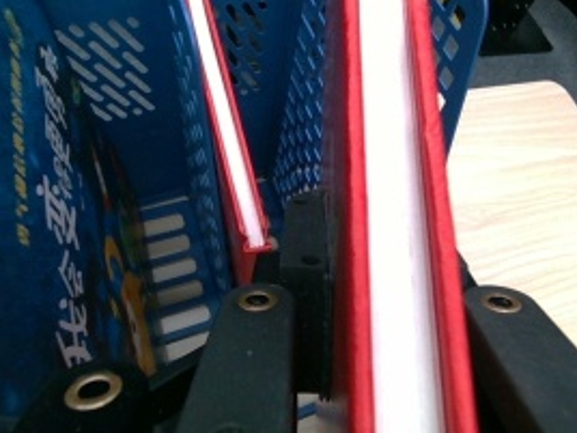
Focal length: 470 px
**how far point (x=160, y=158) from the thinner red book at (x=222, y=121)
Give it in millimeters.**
209 mm.

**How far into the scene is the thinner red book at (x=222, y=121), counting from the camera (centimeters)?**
21.8 cm.

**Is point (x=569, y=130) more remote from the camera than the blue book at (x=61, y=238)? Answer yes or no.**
Yes.

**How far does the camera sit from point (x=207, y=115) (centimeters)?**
23.3 cm.

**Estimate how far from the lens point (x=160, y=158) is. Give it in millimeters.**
411 mm.

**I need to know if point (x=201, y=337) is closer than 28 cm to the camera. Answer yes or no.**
No.

